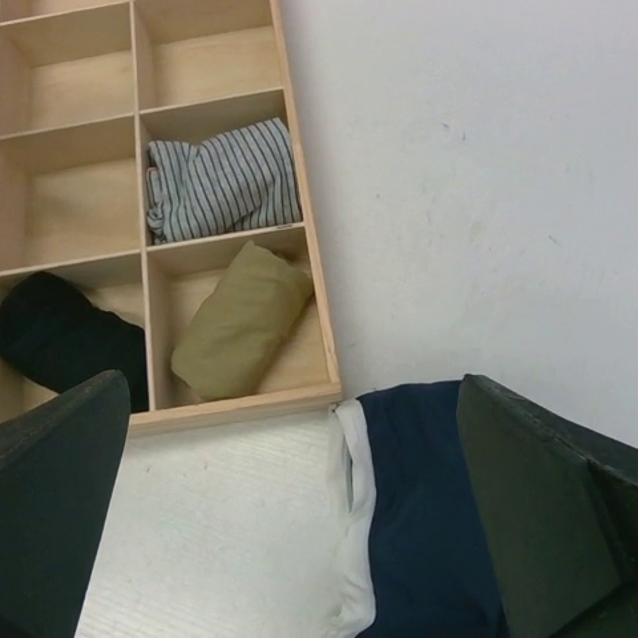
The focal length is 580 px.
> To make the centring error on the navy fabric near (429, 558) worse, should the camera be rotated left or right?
Left.
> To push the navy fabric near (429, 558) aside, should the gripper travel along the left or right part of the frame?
Right.
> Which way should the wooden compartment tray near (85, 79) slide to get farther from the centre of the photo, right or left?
Left.
